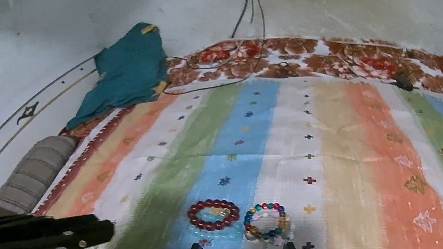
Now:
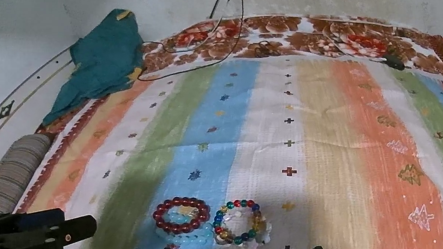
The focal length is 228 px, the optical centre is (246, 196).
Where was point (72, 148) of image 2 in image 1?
[100, 152]
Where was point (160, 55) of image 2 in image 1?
[184, 71]
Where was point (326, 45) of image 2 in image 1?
[341, 67]
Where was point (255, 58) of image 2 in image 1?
[275, 78]
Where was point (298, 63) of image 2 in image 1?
[315, 84]
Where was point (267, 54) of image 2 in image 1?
[286, 75]
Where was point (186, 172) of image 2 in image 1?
[216, 178]
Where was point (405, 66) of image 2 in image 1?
[413, 87]
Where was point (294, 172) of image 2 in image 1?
[313, 180]
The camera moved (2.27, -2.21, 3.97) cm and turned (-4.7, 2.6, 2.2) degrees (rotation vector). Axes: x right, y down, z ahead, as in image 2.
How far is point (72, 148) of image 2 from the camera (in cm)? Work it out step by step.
Match in image 1: (100, 152)
Lens distortion: too large to triangulate
Estimated depth ≈ 47.0 cm
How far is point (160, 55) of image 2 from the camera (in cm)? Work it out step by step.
Match in image 1: (184, 71)
Lens distortion: too large to triangulate
Estimated depth ≈ 72.2 cm
